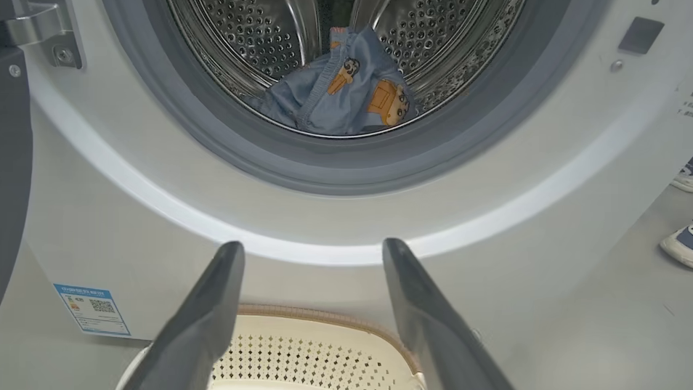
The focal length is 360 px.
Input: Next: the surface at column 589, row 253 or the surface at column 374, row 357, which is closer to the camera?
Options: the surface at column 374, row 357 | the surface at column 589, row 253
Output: the surface at column 589, row 253
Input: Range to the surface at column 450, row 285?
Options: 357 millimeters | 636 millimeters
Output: 357 millimeters
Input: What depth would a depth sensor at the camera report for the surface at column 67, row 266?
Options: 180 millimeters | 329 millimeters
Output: 329 millimeters
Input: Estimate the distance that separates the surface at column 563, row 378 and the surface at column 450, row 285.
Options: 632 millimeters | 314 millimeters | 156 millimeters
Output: 314 millimeters
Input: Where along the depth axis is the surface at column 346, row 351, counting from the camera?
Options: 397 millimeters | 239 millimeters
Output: 397 millimeters
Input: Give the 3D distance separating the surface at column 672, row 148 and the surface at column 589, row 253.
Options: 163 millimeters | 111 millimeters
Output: 111 millimeters
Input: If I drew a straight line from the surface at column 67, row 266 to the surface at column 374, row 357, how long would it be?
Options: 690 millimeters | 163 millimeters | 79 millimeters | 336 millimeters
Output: 336 millimeters
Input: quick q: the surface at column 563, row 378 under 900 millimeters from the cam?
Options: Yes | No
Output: Yes
